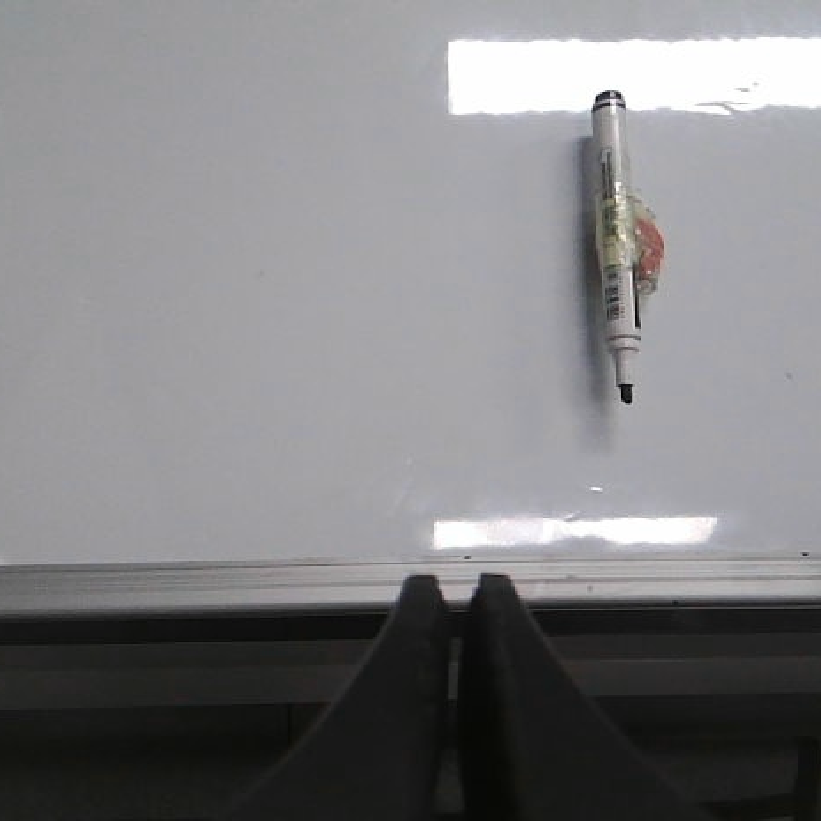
1. Sideways adjustment for the marker at pixel (618, 248), in millimeters?
Right: 69 millimeters
2. can u tell if the whiteboard at pixel (213, 301) is left or right of gripper
Left
3. Along the approach axis, how far is the whiteboard at pixel (213, 301) ahead of the jaws, in millimeters?
255 millimeters
4. How much does the wrist need to advance for the fingertips to be even with the marker at pixel (618, 248), in millimeters?
255 millimeters
5. What vertical correction in the tool frame aligns the tool tip with the marker at pixel (618, 248), in millimeters?
Up: 1 millimeter
